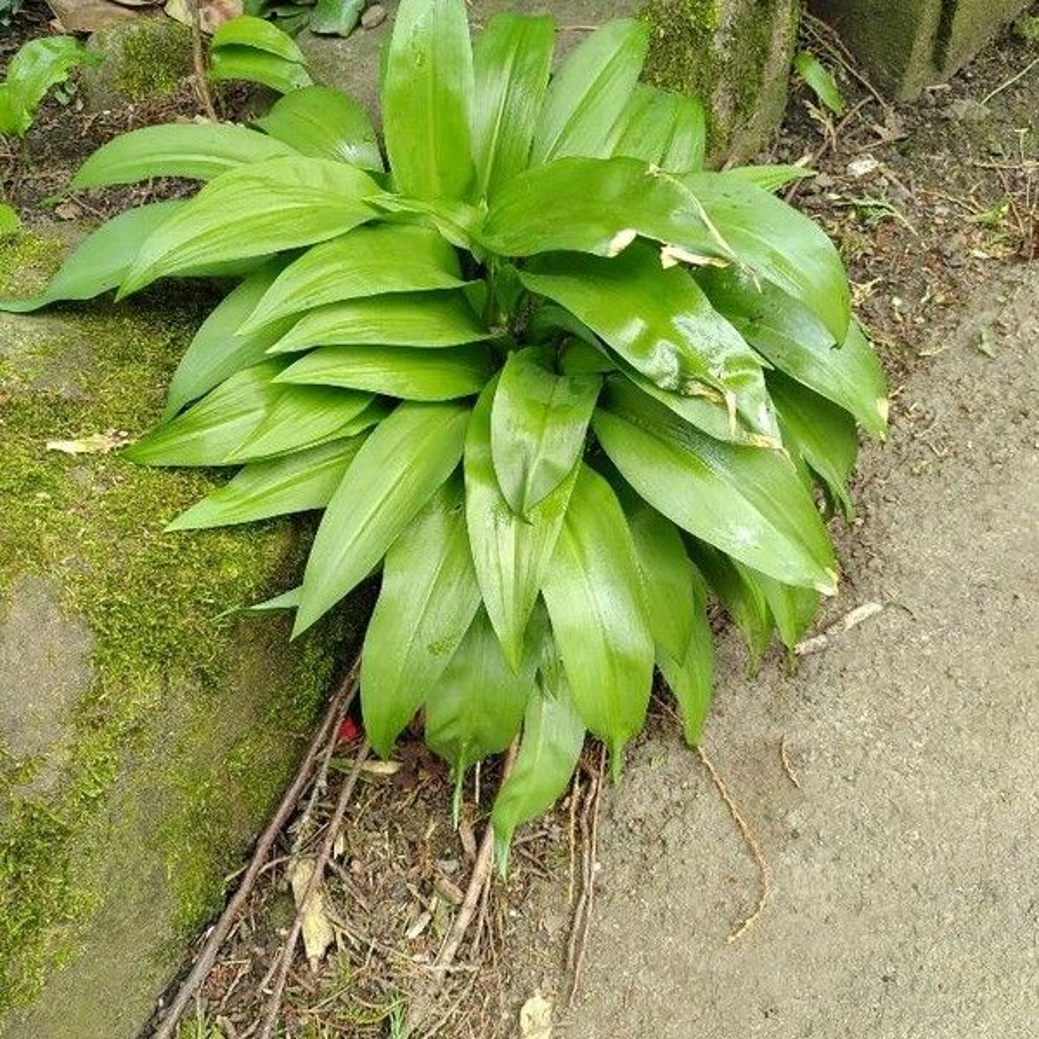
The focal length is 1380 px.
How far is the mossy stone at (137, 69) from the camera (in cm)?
112.5
